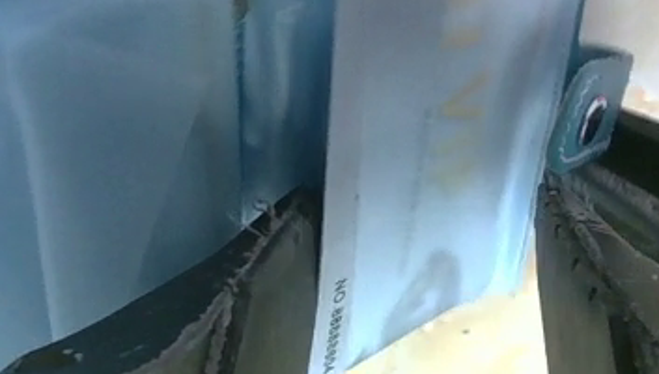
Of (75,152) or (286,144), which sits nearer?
(75,152)

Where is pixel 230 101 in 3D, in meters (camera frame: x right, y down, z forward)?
(-0.015, -0.014, 0.129)

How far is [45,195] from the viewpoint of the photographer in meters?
0.12

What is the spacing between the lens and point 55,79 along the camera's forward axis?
111 mm

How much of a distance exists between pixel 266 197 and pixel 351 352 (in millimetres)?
45

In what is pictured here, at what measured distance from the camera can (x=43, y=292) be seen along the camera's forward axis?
126 mm

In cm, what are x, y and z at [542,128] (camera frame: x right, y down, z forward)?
(4.4, -1.2, 16.3)

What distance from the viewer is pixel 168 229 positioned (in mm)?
134

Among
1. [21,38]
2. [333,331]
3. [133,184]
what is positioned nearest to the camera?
[21,38]

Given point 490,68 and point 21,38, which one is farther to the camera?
point 490,68

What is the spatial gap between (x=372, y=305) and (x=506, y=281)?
4.1cm

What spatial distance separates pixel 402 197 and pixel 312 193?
0.02 m

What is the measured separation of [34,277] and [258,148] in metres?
0.04

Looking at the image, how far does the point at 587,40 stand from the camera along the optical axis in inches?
6.95

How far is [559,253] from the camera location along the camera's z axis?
0.397ft

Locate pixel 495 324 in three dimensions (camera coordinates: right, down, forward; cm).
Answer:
(4.5, 3.7, 21.9)

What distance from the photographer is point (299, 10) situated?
0.13 m

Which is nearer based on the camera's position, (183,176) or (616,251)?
(616,251)

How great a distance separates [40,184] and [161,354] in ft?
0.17

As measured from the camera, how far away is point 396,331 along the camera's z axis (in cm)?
17.3

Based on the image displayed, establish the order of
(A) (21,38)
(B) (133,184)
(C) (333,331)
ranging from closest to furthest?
(A) (21,38)
(B) (133,184)
(C) (333,331)

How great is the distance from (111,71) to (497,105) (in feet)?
0.24

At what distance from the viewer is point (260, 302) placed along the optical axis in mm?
99
